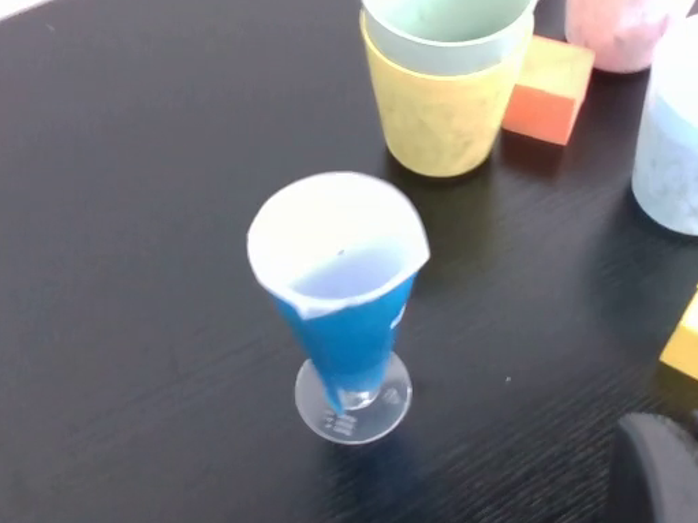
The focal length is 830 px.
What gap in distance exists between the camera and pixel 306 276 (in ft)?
1.00

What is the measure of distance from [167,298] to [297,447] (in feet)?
0.35

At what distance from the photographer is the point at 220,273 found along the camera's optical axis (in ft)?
1.40

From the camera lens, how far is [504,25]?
15.79 inches

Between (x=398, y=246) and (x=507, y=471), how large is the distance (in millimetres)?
133

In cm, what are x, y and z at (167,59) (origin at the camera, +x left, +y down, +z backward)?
(11.3, -12.6, -52.0)

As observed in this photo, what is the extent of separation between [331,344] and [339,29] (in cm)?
29.7

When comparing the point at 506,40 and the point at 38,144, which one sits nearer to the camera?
the point at 506,40

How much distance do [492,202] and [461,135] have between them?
0.05 m

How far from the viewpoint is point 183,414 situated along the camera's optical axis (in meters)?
0.38

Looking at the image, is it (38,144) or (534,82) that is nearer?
(534,82)

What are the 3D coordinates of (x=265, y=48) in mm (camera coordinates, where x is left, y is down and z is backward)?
(52, -134, -523)

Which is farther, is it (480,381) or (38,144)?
(38,144)

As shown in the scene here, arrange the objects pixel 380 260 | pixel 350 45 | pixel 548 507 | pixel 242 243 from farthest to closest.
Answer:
pixel 350 45 → pixel 242 243 → pixel 548 507 → pixel 380 260

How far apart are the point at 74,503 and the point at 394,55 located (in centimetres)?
24.0

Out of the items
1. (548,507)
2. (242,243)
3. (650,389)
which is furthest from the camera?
(242,243)

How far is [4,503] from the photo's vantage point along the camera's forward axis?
36.3 centimetres

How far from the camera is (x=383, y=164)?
1.529 ft

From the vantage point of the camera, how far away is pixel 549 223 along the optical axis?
1.439ft

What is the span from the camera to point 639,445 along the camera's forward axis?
0.10m

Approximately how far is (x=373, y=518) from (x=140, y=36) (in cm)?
34.1

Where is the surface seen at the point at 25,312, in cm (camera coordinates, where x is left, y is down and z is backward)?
(16.1, 2.5, -41.9)

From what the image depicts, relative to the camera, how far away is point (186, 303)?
418 mm
